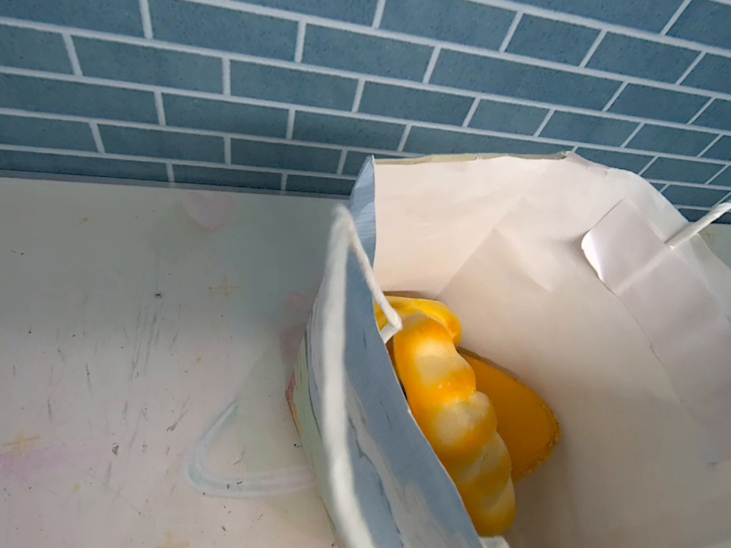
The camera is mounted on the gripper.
Looking through the camera, the spot at pixel (7, 58) is about 0.385 meters away.
In this photo, of the spot at pixel (14, 106) and the spot at pixel (492, 161), the one closer to the camera is the spot at pixel (492, 161).
As far as I can tell, the spot at pixel (244, 319) is 0.441 meters from the camera.
Comparing the spot at pixel (456, 199) and the spot at pixel (178, 108), the more distant object is the spot at pixel (178, 108).
The distance between the lens and the spot at pixel (129, 310) is 0.420 meters.
A string stretched from the spot at pixel (7, 58) to the spot at pixel (244, 319) would measure 0.272 meters.
